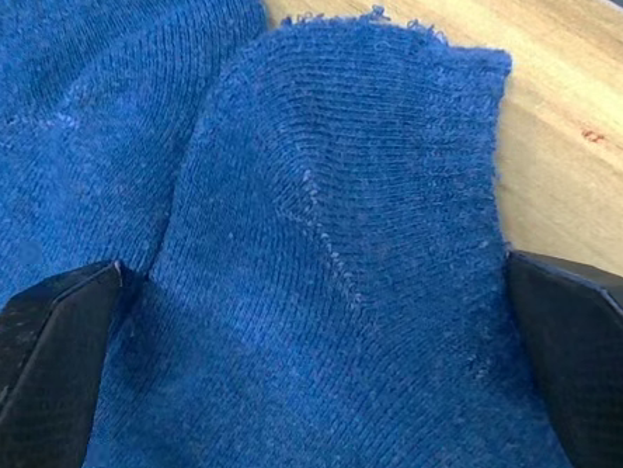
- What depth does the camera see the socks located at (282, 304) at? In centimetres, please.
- Roughly 9.6 cm.
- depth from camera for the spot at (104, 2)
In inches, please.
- 4.1 in or so.
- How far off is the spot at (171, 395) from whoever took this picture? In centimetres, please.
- 9.7 cm.
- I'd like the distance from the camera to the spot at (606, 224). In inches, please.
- About 4.2 in from the camera.
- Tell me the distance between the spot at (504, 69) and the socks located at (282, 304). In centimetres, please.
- 6.0 cm
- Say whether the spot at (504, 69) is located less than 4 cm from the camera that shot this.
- Nope.
